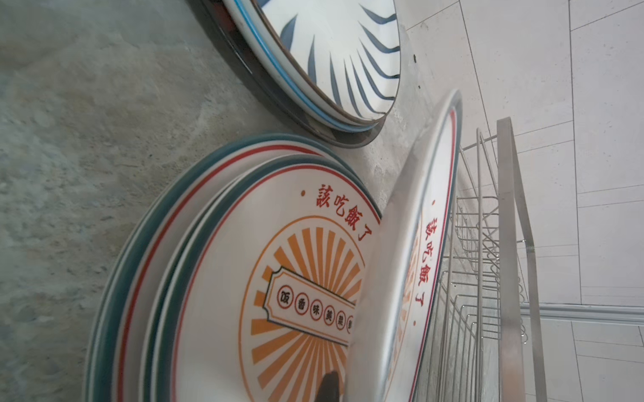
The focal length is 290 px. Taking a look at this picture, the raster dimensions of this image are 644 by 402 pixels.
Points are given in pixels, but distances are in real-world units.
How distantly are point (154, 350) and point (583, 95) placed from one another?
611mm

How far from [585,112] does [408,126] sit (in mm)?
319

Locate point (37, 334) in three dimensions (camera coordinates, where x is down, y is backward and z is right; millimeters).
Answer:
(40, -95, -92)

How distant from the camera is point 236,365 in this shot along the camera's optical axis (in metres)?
0.119

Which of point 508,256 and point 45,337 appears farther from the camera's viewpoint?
point 508,256

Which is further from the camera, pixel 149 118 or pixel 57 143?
pixel 149 118

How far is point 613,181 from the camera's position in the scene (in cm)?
49.4

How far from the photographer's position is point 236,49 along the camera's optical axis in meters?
0.144

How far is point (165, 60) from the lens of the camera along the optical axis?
0.145m

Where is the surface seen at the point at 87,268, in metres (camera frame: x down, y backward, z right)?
(0.023, -0.108, -0.085)

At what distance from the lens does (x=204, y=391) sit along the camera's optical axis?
0.106 metres

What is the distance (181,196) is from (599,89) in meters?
0.590

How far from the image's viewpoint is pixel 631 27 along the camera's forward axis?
0.368 metres

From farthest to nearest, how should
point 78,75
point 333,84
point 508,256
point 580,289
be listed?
point 580,289, point 508,256, point 333,84, point 78,75

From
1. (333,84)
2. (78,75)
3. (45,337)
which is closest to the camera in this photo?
(45,337)

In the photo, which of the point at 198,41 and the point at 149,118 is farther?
the point at 198,41

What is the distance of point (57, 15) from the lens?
117 millimetres

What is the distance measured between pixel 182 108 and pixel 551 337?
100.2 cm

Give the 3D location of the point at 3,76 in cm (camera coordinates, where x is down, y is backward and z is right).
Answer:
(-3.7, -10.3, -10.3)

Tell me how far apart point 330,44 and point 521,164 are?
51.3cm

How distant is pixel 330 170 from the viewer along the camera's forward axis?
0.176 meters

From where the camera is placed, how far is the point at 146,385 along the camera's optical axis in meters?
0.089
